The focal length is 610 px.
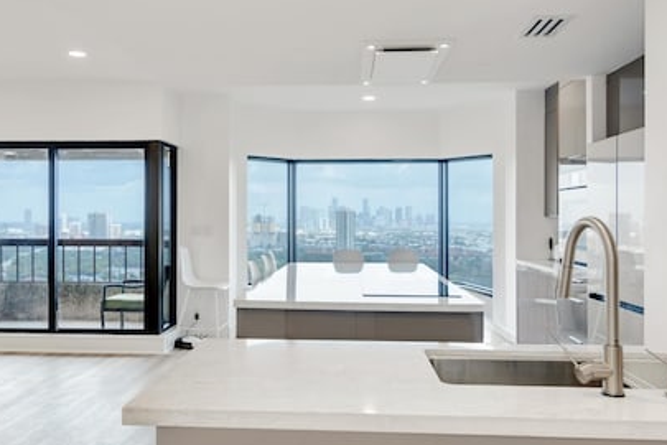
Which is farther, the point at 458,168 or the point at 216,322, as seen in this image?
the point at 458,168

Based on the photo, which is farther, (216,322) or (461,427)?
(216,322)

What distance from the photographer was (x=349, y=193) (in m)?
7.94

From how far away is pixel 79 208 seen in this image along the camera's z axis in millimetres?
5856

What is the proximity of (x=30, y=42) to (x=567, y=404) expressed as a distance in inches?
173

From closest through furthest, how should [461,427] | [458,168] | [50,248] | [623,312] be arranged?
[461,427], [623,312], [50,248], [458,168]

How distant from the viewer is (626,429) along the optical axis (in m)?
1.20

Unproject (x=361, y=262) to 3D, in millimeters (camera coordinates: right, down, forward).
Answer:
(236, 348, 5251)

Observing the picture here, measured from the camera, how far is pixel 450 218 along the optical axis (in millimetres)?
7712

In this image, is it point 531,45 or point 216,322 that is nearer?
point 531,45

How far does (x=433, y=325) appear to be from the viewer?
3.23 meters

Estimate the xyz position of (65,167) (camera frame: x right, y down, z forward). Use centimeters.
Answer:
(-262, -54, 585)

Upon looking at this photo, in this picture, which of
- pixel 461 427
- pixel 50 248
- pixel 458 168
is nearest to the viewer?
pixel 461 427

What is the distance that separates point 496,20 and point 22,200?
476cm

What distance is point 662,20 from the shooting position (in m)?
2.25

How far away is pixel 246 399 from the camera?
1.29 metres

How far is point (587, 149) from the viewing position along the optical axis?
3.98 meters

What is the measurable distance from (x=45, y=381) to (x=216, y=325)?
1950mm

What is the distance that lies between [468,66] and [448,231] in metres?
3.73

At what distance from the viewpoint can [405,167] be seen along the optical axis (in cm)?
784

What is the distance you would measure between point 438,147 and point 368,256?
170cm

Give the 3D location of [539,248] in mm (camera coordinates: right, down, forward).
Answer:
(2047, 256, 6179)

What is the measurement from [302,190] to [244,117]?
128cm
